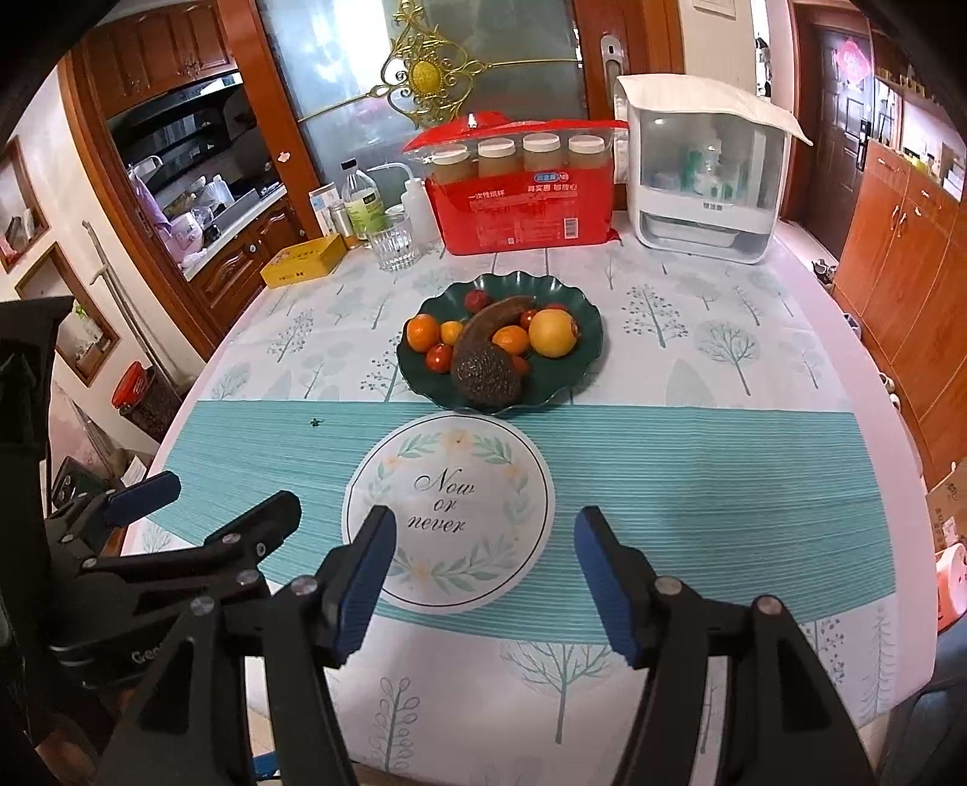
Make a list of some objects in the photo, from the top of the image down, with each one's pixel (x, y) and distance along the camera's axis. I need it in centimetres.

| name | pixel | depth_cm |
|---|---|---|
| red plastic cup package | [495, 184] | 46.5 |
| white plastic bottle | [415, 200] | 58.2 |
| green plastic bottle | [365, 208] | 61.6 |
| clear drinking glass | [395, 248] | 57.5 |
| yellow tissue box | [315, 259] | 62.9 |
| red tomato | [475, 300] | 46.1 |
| orange fruit | [450, 330] | 42.6 |
| orange fruit | [422, 331] | 41.7 |
| orange fruit | [553, 333] | 37.6 |
| orange fruit | [514, 339] | 39.0 |
| red tomato | [438, 360] | 40.5 |
| dark green scalloped plate | [547, 377] | 38.9 |
| white round placemat | [471, 498] | 32.9 |

